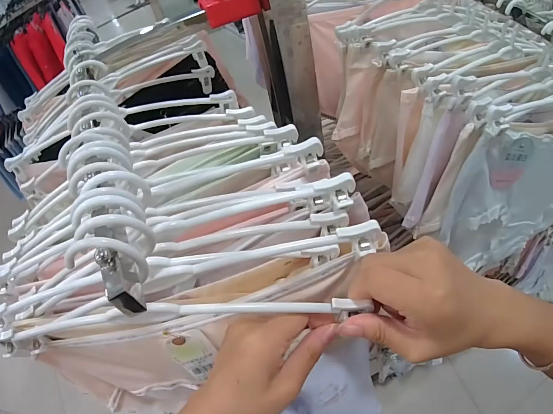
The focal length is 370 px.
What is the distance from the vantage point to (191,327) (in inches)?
9.55

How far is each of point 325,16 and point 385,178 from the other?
0.258m

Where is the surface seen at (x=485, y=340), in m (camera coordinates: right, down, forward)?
(0.128, 0.074, 0.184)

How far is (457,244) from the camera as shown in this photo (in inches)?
15.22

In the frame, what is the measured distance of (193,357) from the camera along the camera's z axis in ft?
0.862

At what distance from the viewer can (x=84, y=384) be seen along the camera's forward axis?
282 mm

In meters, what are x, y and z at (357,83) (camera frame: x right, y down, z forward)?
(0.097, -0.151, 0.416)

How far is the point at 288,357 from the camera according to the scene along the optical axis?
0.209m

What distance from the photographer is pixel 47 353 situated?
0.769 ft

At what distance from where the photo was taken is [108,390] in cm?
30.0

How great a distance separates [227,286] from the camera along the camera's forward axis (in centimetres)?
26.6

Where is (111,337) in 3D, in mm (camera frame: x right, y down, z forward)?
(-122, 93, 239)

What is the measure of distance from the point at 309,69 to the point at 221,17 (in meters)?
0.115

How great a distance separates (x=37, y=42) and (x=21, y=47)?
60 millimetres

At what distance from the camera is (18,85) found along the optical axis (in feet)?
3.136
